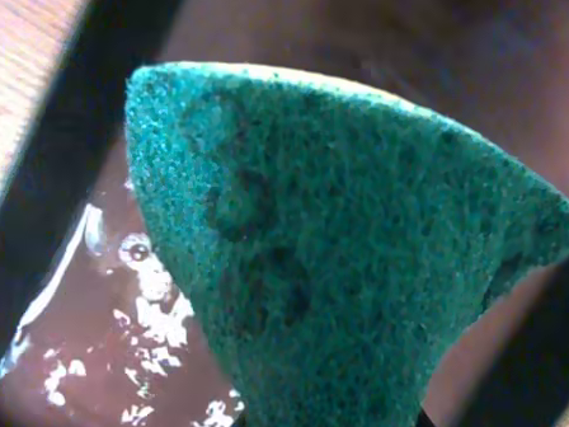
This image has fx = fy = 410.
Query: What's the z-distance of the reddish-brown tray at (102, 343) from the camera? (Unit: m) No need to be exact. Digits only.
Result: 0.16
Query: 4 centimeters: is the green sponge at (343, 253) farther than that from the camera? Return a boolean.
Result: True
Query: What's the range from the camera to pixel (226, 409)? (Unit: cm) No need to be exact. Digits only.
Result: 17
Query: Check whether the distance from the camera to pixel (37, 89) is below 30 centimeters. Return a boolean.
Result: True
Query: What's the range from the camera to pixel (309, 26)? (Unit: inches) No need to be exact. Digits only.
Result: 6
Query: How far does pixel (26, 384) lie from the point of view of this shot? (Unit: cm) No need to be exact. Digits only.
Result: 17
